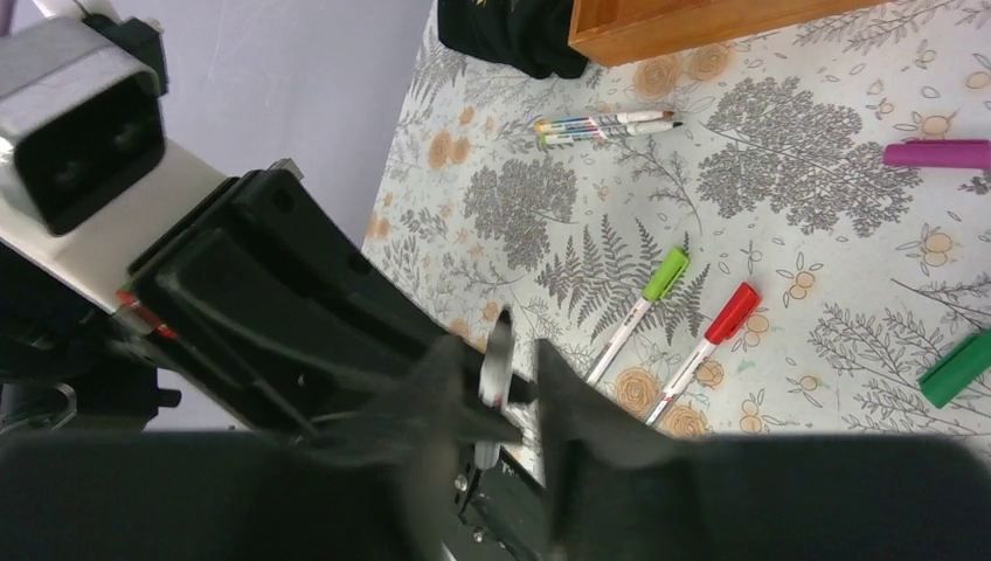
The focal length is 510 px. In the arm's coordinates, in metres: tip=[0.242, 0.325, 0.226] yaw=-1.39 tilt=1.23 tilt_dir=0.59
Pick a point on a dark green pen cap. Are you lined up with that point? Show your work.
Dark green pen cap: at (958, 368)
Spot straight below the gripper: (784, 358)
Gap right in the image ≈ 0.077 m
Gap up in the image ≈ -0.006 m
Image right, in the arm's axes = (cos(yaw), sin(yaw)) = (cos(-1.39), sin(-1.39)) = (0.180, -0.984)
Image up, in the arm's axes = (-sin(yaw), cos(yaw)) = (0.984, 0.180)
Move = gap right × image right + gap up × image up = 0.077 × (0.180, -0.984) + (-0.006) × (0.984, 0.180) = (0.008, -0.077) m
Goal = tip + move = (0.242, 0.325) + (0.008, -0.077) = (0.250, 0.248) m
Distance to move = √(0.008² + (-0.077)²) = 0.077 m
Lined up (within 0.02 m)? 0.077 ≥ 0.02, so no
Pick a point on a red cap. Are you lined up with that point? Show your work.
Red cap: at (745, 300)
Spot straight below the gripper: (784, 358)
Gap right in the image ≈ -0.016 m
Gap up in the image ≈ 0.034 m
Image right, in the arm's axes = (cos(yaw), sin(yaw)) = (cos(-1.39), sin(-1.39)) = (0.180, -0.984)
Image up, in the arm's axes = (-sin(yaw), cos(yaw)) = (0.984, 0.180)
Move = gap right × image right + gap up × image up = -0.016 × (0.180, -0.984) + 0.034 × (0.984, 0.180) = (0.031, 0.022) m
Goal = tip + move = (0.242, 0.325) + (0.031, 0.022) = (0.273, 0.347) m
Distance to move = √(0.031² + 0.022²) = 0.038 m
Lined up (within 0.02 m)? 0.038 ≥ 0.02, so no
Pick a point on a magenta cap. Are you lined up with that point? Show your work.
Magenta cap: at (964, 154)
Spot straight below the gripper: (784, 358)
Gap right in the image ≈ 0.090 m
Gap up in the image ≈ 0.093 m
Image right, in the arm's axes = (cos(yaw), sin(yaw)) = (cos(-1.39), sin(-1.39)) = (0.180, -0.984)
Image up, in the arm's axes = (-sin(yaw), cos(yaw)) = (0.984, 0.180)
Move = gap right × image right + gap up × image up = 0.090 × (0.180, -0.984) + 0.093 × (0.984, 0.180) = (0.108, -0.072) m
Goal = tip + move = (0.242, 0.325) + (0.108, -0.072) = (0.350, 0.253) m
Distance to move = √(0.108² + (-0.072)²) = 0.130 m
Lined up (within 0.02 m)? 0.130 ≥ 0.02, so no
